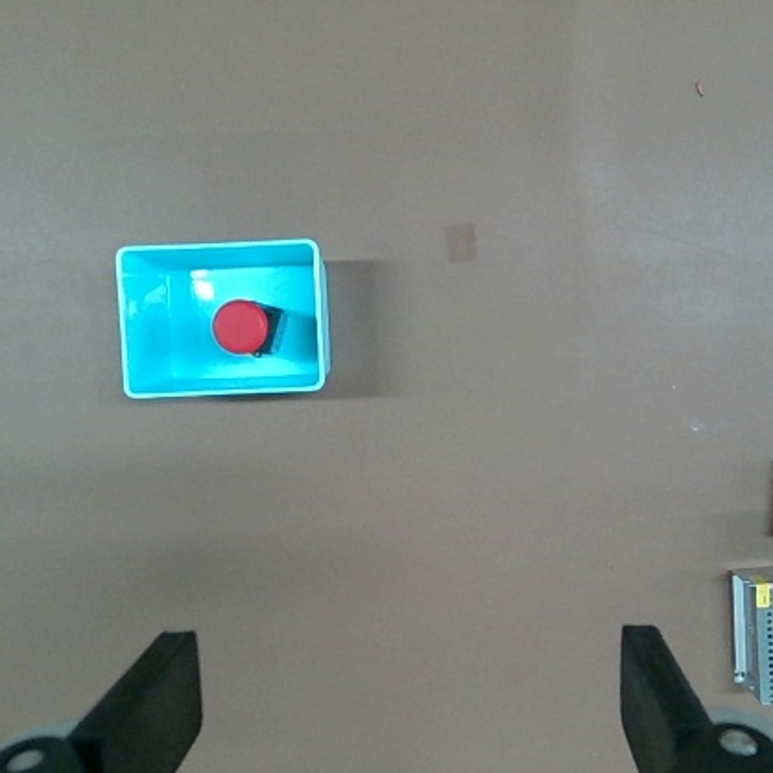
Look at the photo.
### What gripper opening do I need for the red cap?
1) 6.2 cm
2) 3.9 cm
2)

